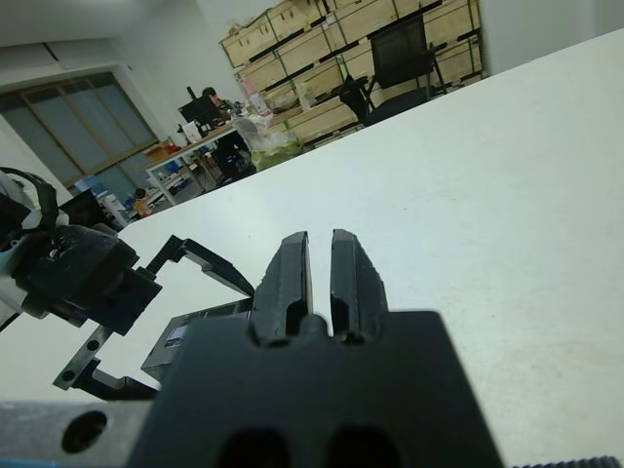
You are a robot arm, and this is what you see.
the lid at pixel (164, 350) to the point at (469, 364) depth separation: 0.09 metres.
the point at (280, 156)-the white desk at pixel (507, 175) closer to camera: The white desk at pixel (507, 175).
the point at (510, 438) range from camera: 0.13 metres.
